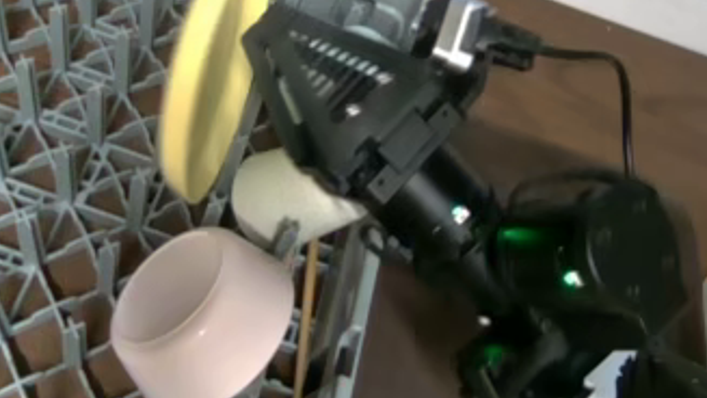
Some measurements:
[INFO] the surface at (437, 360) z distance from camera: 558 millimetres
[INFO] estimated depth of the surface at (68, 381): 463 millimetres
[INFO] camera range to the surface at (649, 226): 346 millimetres
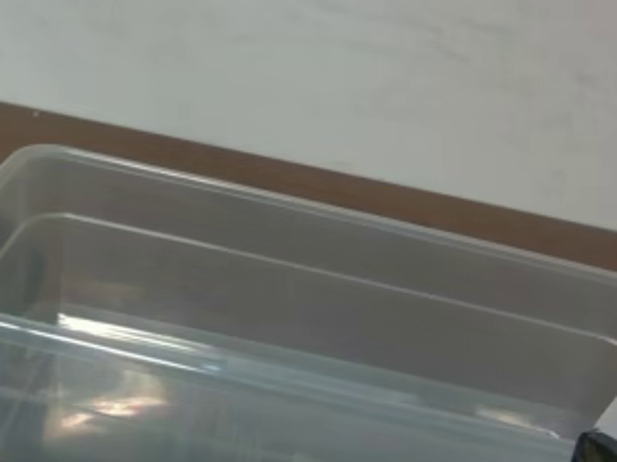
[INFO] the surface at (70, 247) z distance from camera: 321 millimetres
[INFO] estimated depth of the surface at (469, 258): 324 millimetres
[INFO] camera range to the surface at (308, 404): 211 millimetres
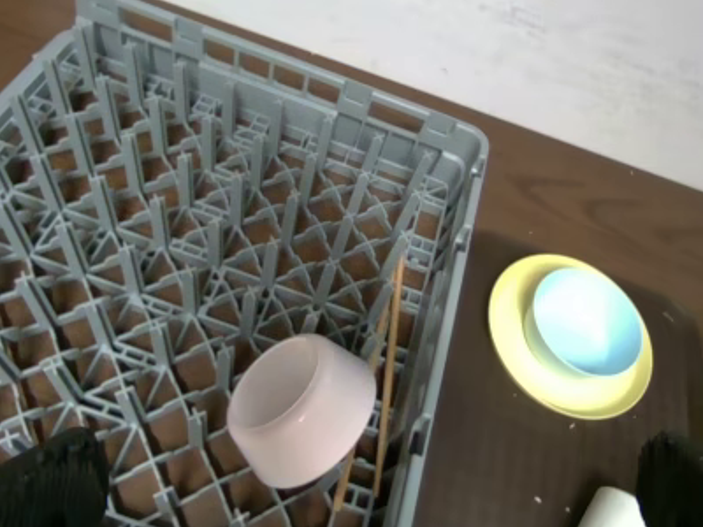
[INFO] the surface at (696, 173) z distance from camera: 746 millimetres
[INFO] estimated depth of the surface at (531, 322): 579 millimetres
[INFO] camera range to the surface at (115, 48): 655 millimetres
